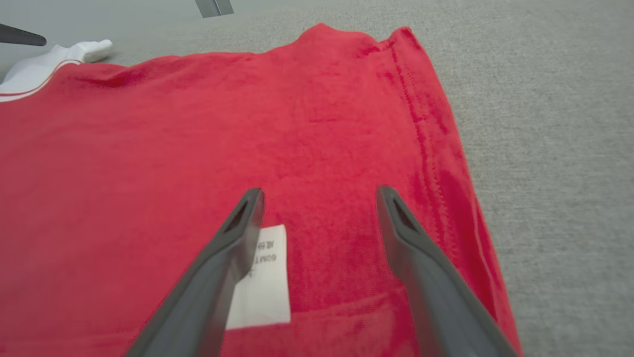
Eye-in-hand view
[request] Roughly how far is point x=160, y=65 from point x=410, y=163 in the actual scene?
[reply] 0.185 meters
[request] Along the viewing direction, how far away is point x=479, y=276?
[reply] 0.096 meters
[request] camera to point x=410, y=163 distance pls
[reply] 0.127 meters
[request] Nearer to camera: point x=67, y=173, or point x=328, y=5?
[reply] point x=67, y=173
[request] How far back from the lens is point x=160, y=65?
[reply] 0.196 meters
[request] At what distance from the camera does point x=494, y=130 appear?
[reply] 0.136 meters
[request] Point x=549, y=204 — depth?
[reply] 0.111 meters
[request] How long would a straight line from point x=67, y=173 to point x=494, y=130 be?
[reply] 0.237 meters
